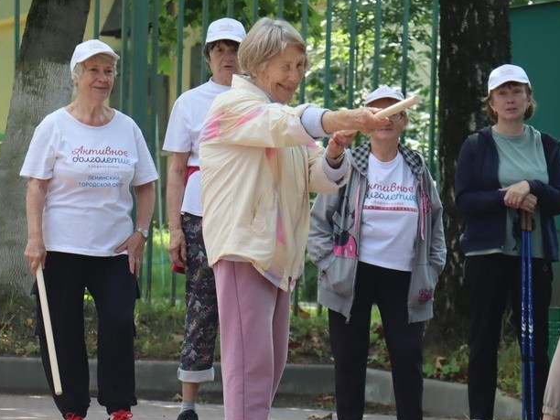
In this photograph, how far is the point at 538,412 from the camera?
14.3 meters

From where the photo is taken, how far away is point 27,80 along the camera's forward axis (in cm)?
1833

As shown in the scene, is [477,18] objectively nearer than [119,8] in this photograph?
Yes

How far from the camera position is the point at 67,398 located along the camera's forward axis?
40.4ft

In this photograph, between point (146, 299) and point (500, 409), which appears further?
point (146, 299)

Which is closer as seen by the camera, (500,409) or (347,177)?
(347,177)

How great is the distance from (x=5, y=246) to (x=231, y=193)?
8.78 meters

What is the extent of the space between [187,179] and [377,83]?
6.00m

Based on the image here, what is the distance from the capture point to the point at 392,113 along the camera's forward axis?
816 cm

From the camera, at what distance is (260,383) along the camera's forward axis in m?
9.66

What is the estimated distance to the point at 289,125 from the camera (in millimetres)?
9082

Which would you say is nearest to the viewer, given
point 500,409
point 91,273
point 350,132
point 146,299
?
point 350,132

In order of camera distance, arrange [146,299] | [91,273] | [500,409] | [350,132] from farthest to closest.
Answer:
1. [146,299]
2. [500,409]
3. [91,273]
4. [350,132]

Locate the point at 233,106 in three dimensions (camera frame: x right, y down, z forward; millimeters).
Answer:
(-173, -386, 9393)

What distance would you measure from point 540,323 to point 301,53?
14.7ft

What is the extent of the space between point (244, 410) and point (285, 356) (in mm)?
383

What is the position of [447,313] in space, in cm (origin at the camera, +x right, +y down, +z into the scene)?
(118, 72, 1760)

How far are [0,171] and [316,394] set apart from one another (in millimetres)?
2818

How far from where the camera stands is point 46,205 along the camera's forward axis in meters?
12.3

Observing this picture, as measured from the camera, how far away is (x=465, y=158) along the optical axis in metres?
13.8

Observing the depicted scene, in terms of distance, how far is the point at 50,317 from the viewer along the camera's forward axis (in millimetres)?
12376

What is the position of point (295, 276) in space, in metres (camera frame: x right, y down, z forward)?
(0.06, 0.26, 9.78)

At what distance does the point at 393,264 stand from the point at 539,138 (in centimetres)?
161
